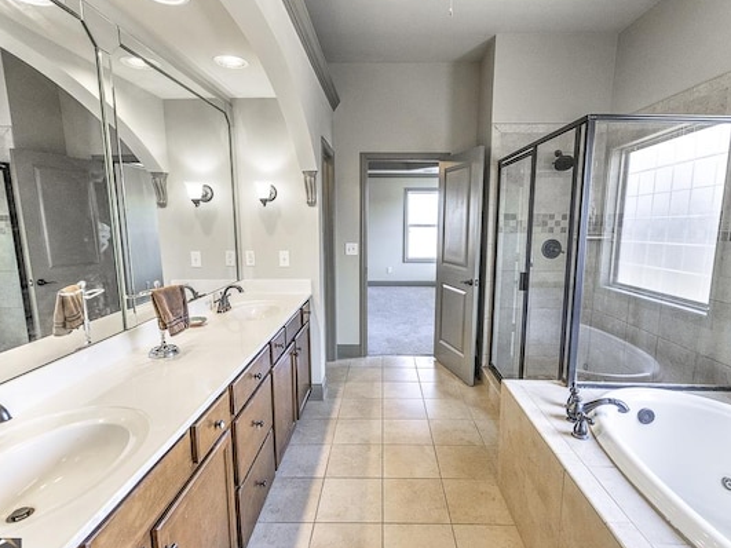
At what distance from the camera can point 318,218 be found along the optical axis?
2789 mm

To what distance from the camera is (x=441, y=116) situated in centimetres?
344

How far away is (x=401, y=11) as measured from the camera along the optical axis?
2590 mm

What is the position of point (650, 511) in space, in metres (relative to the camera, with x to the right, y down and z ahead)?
(0.86, 0.71, 1.08)

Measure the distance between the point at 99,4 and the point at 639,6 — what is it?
3257mm

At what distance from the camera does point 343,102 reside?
3462 millimetres

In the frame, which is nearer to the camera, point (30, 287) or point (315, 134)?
point (30, 287)

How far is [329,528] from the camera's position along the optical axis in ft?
5.68

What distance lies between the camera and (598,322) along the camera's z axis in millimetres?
2636

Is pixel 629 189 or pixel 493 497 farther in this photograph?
pixel 629 189

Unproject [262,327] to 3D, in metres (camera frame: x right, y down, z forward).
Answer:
(-0.54, 0.28, 1.97)

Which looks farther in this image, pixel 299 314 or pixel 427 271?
pixel 427 271

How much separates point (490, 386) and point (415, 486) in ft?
4.18

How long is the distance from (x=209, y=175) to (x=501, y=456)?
96.1 inches

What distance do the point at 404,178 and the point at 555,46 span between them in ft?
15.6

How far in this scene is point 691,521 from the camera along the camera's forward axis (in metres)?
0.99

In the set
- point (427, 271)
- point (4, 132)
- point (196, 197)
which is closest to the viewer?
point (4, 132)

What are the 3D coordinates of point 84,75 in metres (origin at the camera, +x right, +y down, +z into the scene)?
(-1.08, -0.77, 1.45)

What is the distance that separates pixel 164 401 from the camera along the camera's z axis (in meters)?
1.17

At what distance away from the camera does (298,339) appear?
8.03 feet

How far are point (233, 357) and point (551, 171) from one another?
250 cm

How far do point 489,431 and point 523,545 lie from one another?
901 millimetres

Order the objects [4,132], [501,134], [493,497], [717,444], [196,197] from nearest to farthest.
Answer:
[4,132]
[717,444]
[493,497]
[196,197]
[501,134]
